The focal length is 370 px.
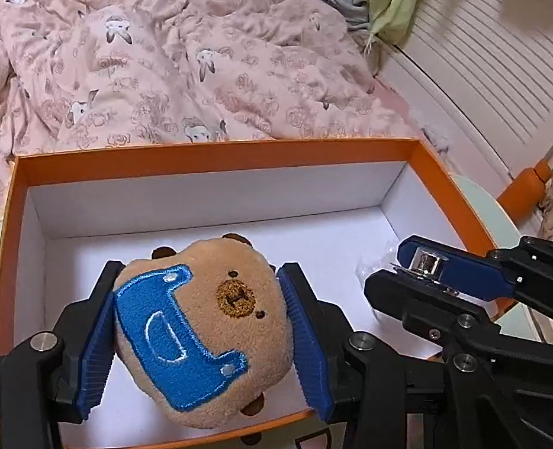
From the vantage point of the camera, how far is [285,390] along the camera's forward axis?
17.4 centimetres

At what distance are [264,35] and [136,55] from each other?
1.441 feet

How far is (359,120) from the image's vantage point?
2.202ft

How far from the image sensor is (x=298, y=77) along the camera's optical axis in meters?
0.711

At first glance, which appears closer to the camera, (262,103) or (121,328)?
(121,328)

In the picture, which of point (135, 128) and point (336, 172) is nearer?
point (336, 172)

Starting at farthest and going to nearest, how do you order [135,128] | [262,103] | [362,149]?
[262,103] → [135,128] → [362,149]

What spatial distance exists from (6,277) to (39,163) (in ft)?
0.193

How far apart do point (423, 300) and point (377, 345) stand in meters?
0.061

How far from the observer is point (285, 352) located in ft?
0.327

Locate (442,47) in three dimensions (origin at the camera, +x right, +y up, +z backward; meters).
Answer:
(0.472, 0.445, -0.822)

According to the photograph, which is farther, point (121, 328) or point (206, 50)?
point (206, 50)

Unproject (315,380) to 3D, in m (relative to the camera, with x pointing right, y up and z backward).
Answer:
(0.011, -0.037, -0.082)

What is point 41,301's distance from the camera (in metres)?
0.149

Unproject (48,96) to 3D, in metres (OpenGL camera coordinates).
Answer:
(-0.381, 0.214, -0.498)

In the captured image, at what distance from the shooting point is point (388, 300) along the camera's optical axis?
0.148m

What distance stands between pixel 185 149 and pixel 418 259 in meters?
0.125

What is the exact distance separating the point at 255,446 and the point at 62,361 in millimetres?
120

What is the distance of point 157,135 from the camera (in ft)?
1.398

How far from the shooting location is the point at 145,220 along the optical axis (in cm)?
19.3

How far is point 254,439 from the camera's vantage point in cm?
15.5

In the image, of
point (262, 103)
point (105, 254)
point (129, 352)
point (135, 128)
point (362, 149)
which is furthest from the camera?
point (262, 103)

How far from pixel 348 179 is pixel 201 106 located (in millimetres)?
423
